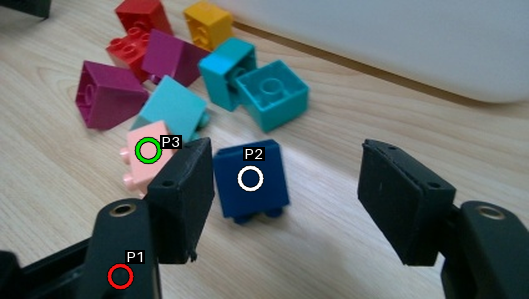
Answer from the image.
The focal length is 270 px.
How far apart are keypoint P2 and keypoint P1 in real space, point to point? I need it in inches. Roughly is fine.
As the crow flies, keypoint P2 to keypoint P1 is 3 inches.

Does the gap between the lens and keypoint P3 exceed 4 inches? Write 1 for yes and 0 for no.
1

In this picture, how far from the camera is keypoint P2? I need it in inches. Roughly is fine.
The distance from the camera to keypoint P2 is 5 inches.

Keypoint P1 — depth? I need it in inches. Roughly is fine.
The depth of keypoint P1 is 2 inches.

